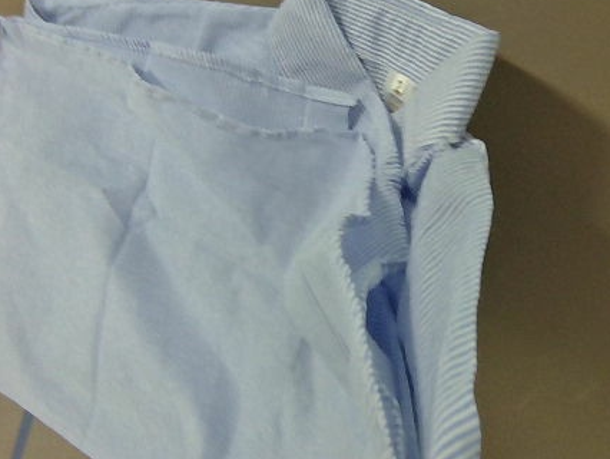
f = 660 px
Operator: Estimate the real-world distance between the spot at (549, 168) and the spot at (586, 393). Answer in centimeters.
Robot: 11.8 cm
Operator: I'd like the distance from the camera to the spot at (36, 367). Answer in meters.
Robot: 0.524 m
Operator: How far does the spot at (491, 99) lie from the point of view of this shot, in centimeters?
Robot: 33.0 cm
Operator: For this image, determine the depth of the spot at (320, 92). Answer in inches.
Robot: 14.5 in
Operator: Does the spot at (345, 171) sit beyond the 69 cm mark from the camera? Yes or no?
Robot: no
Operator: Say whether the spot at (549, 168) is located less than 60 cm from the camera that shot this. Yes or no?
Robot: yes
